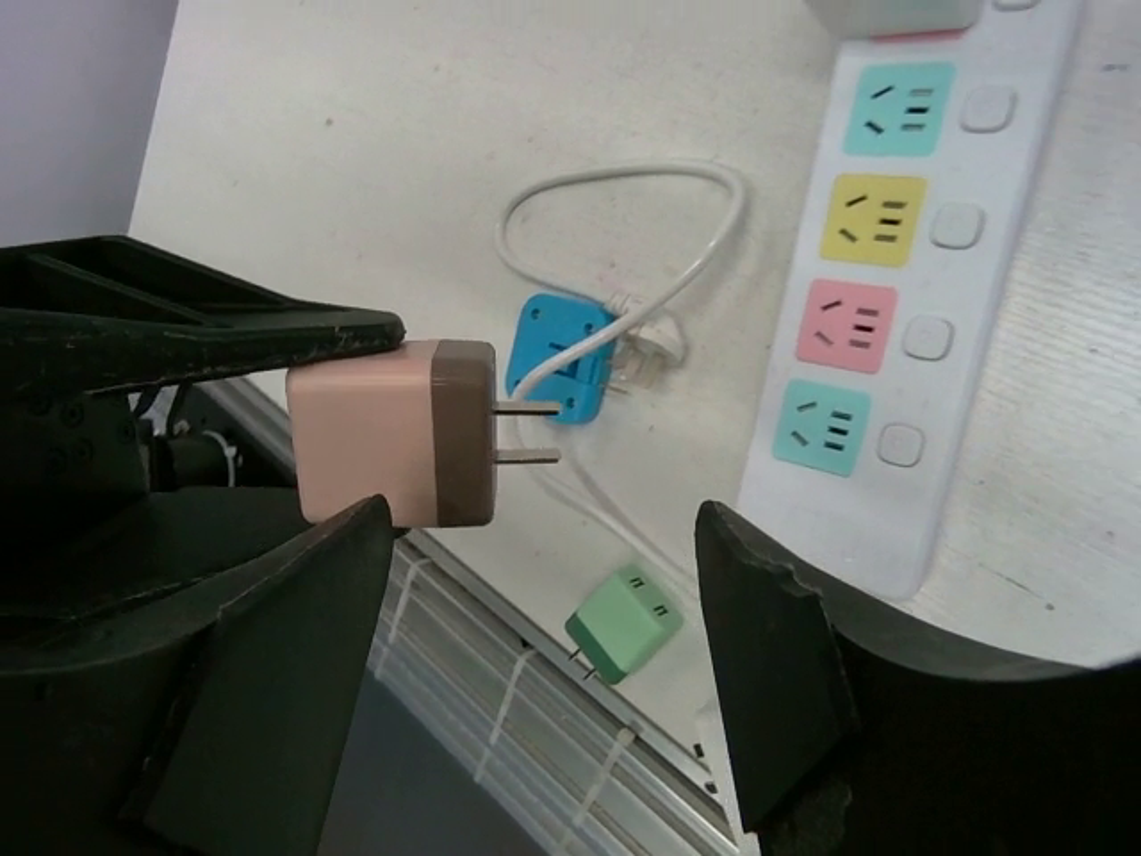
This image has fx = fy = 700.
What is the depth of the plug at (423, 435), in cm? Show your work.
Actual size ≈ 4.3 cm
Edges: (420, 341), (426, 526)
Size in the image = √((426 − 420)² + (526 − 341)²) = 185 px
Distance from the camera = focal length × actual size / size in the image = 700 × 4.3 / 185 = 16.3 cm
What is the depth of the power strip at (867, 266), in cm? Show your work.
Actual size ≈ 7.8 cm
Edges: (797, 247), (999, 304)
Size in the image = √((999 − 797)² + (304 − 247)²) = 210 px
Distance from the camera = focal length × actual size / size in the image = 700 × 7.8 / 210 = 26.0 cm
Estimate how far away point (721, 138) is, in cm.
33.5
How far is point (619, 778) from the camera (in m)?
0.380
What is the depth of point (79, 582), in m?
0.148
